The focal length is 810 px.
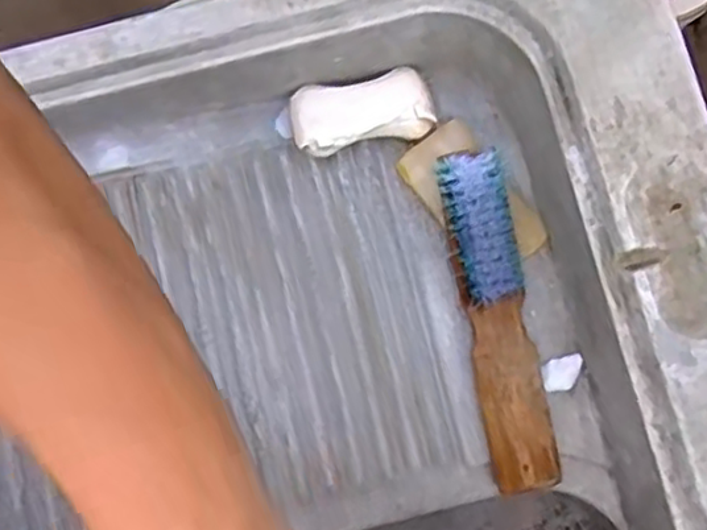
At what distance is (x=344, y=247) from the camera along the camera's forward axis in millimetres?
526

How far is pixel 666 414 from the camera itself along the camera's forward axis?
0.42 metres

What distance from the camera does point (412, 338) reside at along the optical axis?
1.695 ft

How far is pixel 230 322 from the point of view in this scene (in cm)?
50.7

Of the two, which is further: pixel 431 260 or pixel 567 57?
pixel 431 260

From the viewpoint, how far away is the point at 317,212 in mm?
527

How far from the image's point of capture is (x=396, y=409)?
507 millimetres

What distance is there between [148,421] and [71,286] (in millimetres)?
42

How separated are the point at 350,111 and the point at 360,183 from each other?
4.8 centimetres

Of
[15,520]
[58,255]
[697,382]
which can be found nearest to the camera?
[58,255]

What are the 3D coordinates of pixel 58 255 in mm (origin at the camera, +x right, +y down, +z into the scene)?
(-79, -3, 219)

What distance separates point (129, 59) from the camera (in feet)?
1.55

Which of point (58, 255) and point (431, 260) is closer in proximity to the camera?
point (58, 255)

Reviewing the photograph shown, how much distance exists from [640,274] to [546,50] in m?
0.14

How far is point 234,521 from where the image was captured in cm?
23.0

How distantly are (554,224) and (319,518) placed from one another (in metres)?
0.24

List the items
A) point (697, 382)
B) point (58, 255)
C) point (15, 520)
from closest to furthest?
1. point (58, 255)
2. point (697, 382)
3. point (15, 520)

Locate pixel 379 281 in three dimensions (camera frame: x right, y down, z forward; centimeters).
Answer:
(1.7, 1.1, 52.1)

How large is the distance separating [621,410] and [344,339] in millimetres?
170

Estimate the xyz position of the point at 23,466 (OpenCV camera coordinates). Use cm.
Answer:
(-19.8, 12.1, 48.8)

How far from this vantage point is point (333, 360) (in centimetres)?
50.7

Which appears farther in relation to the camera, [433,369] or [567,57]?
[433,369]

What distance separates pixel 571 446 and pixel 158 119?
13.28 inches
